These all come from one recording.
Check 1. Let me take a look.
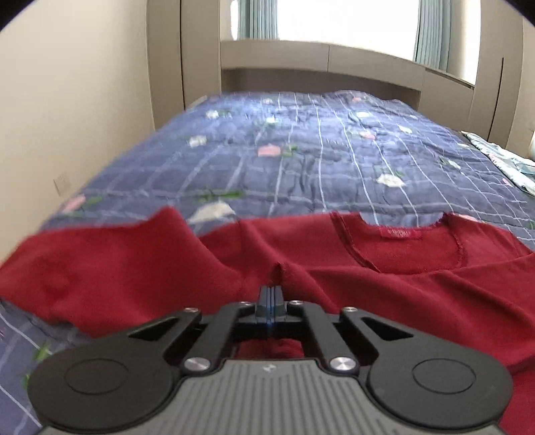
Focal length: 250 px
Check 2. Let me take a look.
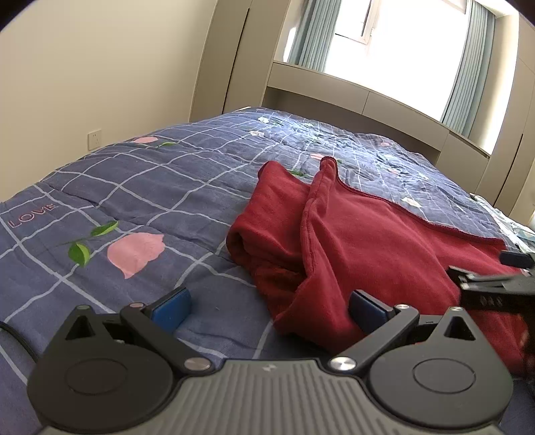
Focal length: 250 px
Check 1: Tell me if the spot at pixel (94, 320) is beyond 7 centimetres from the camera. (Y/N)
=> Y
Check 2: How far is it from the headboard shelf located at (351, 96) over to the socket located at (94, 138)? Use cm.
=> 157.1 centimetres
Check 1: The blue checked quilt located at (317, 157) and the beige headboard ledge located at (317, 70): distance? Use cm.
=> 127.5 centimetres
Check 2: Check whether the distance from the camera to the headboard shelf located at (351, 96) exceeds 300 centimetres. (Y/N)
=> N
